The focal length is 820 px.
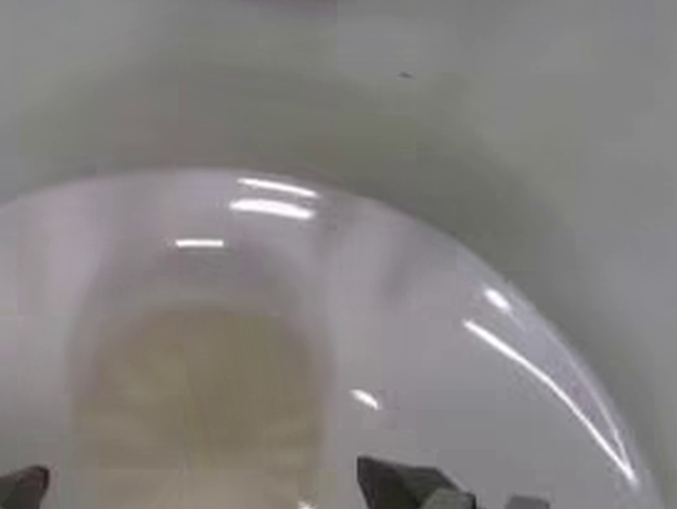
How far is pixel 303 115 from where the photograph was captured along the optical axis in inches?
11.76

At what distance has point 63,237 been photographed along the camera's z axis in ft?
0.819

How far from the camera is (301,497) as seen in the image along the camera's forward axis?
267mm

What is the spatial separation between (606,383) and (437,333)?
7.0cm

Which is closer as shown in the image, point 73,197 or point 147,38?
point 73,197

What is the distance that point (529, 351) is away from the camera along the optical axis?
0.290 metres

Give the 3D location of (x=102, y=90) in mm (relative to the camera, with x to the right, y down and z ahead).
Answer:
(-83, -57, 281)

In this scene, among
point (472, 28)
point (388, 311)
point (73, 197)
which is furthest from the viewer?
point (472, 28)

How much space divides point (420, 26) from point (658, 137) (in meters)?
0.099

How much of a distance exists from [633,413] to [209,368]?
15.5 centimetres

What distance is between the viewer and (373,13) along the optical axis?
31.2 centimetres

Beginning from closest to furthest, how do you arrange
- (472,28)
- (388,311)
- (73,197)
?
1. (73,197)
2. (388,311)
3. (472,28)

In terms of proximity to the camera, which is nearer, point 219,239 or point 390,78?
point 219,239

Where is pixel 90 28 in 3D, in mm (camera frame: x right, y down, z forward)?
(-88, -80, 283)

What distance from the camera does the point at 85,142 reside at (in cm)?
27.7

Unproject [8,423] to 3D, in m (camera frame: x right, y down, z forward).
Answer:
(-0.103, 0.053, 0.243)

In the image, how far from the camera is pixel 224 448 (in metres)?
0.262

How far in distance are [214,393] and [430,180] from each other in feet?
0.362

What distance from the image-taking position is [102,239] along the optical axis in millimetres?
254

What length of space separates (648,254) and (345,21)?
13.9 centimetres

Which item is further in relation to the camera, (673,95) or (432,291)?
(673,95)

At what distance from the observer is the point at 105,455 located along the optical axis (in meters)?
0.251

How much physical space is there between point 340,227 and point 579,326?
0.321 feet
